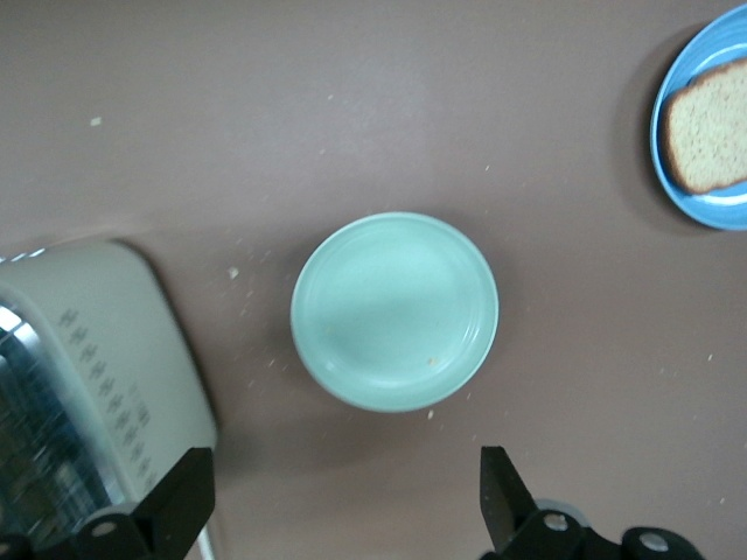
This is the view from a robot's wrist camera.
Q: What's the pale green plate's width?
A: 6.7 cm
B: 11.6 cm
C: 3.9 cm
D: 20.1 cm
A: D
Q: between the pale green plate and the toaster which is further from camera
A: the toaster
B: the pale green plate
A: B
